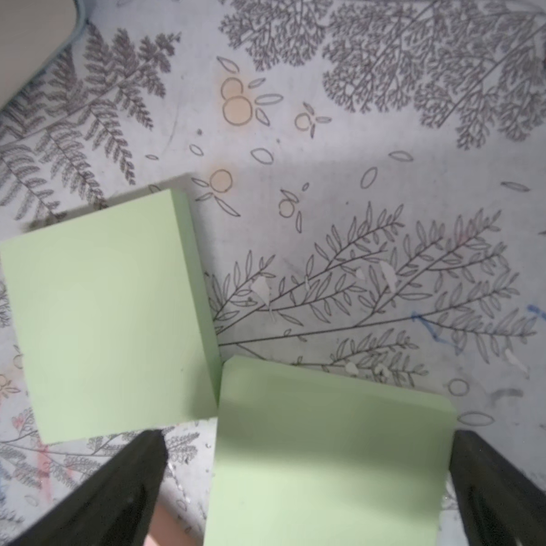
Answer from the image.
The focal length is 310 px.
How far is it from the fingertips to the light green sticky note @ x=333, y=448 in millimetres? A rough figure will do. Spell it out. Eight millimetres
